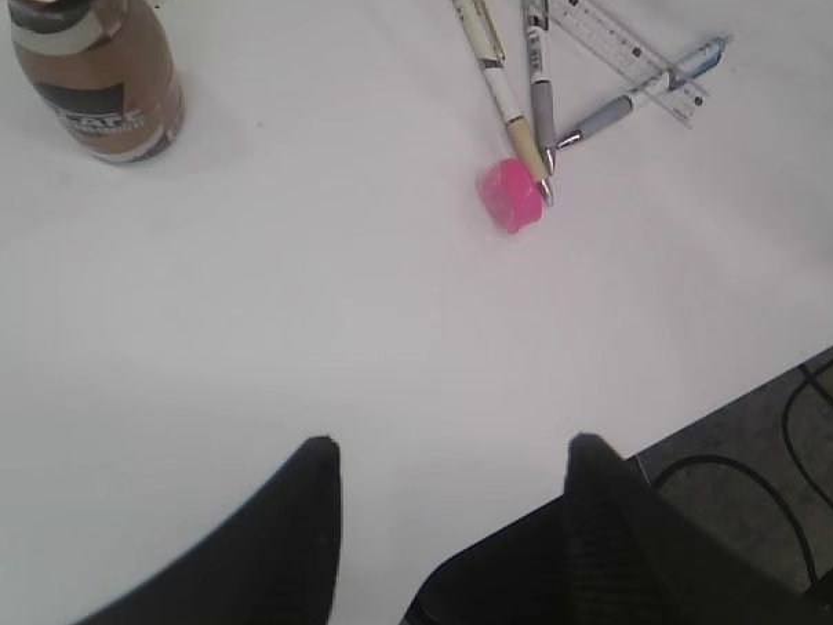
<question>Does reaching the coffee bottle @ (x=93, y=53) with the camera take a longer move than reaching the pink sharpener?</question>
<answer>no</answer>
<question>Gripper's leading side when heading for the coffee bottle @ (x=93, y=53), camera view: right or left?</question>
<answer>left</answer>
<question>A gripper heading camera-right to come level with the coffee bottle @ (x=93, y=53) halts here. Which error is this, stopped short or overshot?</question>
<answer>overshot</answer>
